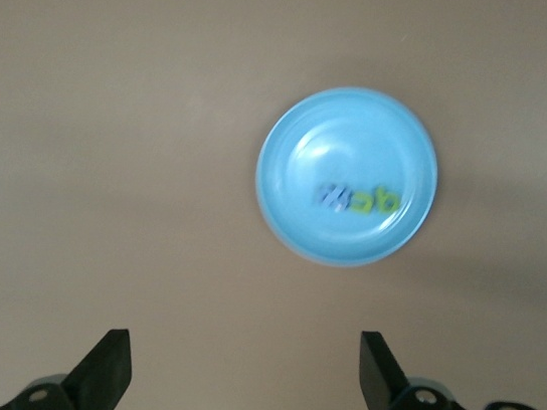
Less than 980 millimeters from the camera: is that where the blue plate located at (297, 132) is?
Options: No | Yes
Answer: Yes
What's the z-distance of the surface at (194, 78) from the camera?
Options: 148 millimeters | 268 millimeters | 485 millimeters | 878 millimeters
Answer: 485 millimeters
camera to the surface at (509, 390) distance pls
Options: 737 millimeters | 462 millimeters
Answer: 462 millimeters
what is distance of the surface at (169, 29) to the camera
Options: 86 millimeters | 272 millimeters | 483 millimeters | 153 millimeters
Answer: 483 millimeters
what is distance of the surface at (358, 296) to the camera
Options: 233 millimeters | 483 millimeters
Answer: 483 millimeters
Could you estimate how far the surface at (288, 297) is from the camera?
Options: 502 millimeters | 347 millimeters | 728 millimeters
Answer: 502 millimeters
